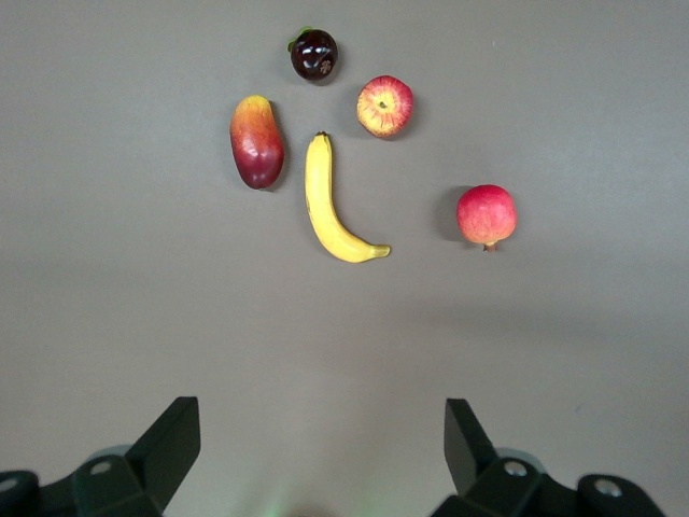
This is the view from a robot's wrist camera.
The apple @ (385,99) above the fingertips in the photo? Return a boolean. True.
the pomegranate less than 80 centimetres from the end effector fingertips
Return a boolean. True
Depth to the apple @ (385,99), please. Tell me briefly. Around 51.1 centimetres.
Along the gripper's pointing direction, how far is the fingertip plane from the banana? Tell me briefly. Approx. 41.8 centimetres.
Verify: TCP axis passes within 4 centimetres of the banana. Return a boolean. False
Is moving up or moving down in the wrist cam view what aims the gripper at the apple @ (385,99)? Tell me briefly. It's up.
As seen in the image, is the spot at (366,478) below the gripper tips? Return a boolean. True.
